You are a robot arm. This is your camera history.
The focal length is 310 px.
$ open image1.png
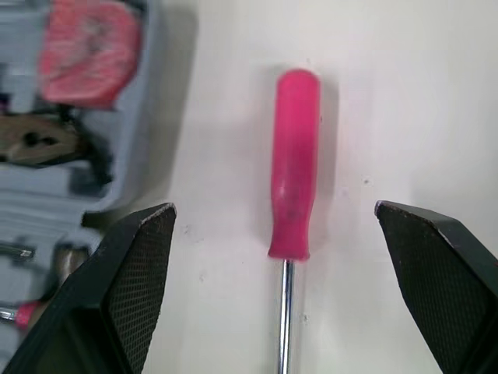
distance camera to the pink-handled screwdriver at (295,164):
13.3 cm.
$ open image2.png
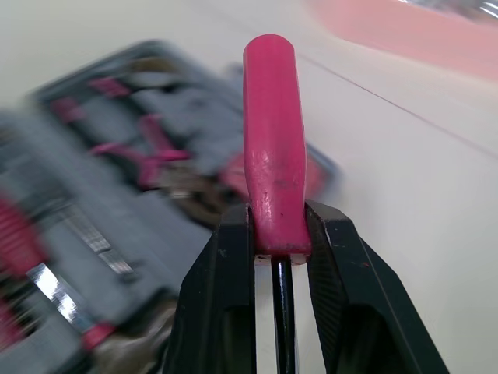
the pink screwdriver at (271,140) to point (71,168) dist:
15.0 cm.
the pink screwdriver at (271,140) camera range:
9.3 cm.
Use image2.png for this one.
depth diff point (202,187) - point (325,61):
-12.6 cm.
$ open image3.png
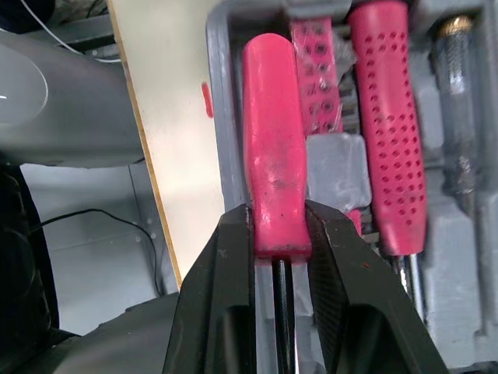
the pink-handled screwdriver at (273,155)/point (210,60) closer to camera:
The pink-handled screwdriver at (273,155).
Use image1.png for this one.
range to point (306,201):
13.3 cm.
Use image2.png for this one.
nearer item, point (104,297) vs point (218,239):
Point (218,239).
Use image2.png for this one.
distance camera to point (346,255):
6.6 cm.
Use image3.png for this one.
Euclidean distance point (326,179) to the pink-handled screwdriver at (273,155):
3.9 cm.
